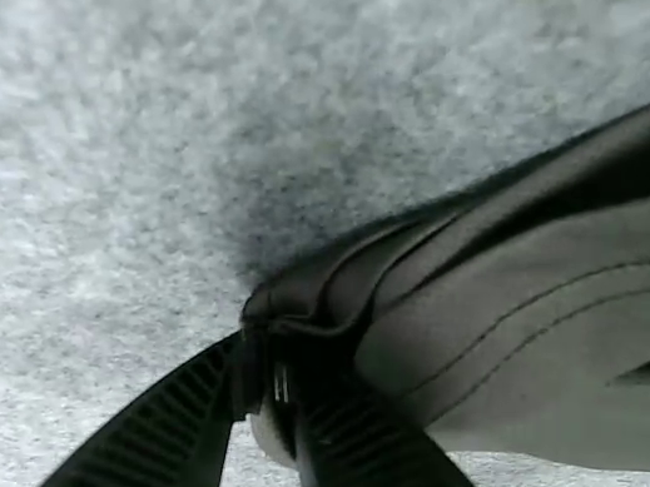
1. The spot at pixel (232, 129) — depth? (Unit: centimetres)
8.7
2. How much greater is the camera distance to the spot at pixel (348, 387) than to the spot at pixel (306, 93)? (Unit: centimetres)
2.3
3. Quick sanity check: the spot at pixel (565, 253) more than 20 cm out from the camera? Write 1 for yes and 0 for no.
0
4. From the camera, how far is the spot at pixel (437, 336)? (Unit: centimetres)
11.9
5. distance camera the spot at pixel (9, 92)
(Unit: centimetres)
7.7
6. How far does the spot at pixel (353, 97) lie from the point of view of this shot? (Unit: centimetres)
8.5
7. Measure the spot at pixel (353, 97) to the spot at pixel (306, 93), straight line. (Unit: centimetres)
0.7
